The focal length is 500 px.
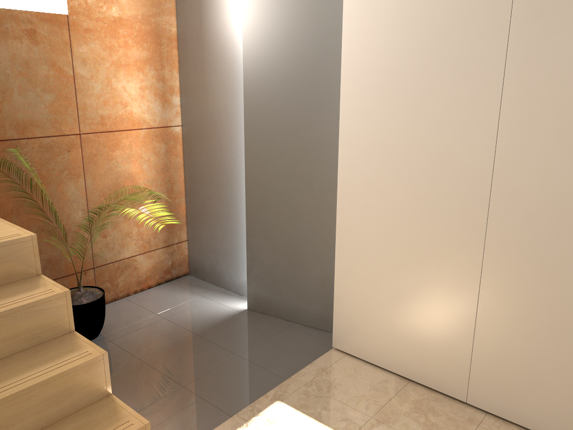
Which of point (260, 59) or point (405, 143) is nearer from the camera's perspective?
point (405, 143)

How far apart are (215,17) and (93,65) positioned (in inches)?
33.7

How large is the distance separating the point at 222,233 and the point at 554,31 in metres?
2.51

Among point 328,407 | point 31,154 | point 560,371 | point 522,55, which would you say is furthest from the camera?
point 31,154

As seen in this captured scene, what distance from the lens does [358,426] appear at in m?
2.27

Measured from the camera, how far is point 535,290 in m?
2.10

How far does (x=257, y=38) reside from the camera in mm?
2956

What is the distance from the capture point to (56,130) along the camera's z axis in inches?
121

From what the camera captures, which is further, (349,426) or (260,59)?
(260,59)

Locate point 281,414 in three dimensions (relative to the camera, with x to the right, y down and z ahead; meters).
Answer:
(-0.02, 0.94, 2.35)

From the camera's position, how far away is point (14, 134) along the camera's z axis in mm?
2885

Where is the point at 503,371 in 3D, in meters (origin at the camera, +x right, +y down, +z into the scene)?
(0.99, 0.71, 2.26)

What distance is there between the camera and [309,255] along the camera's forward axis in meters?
3.12

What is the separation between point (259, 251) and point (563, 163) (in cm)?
192

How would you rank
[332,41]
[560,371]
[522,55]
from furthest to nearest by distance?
[332,41] > [560,371] > [522,55]

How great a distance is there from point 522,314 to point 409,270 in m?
0.54

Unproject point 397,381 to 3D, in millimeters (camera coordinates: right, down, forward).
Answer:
(584, 875, 2607)

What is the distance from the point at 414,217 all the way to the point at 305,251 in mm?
910

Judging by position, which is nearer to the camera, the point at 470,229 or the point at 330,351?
the point at 470,229

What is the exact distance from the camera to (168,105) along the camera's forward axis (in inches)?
144

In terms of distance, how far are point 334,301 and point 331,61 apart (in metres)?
1.35

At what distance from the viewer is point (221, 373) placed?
8.93 ft

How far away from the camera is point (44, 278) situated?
2.08m
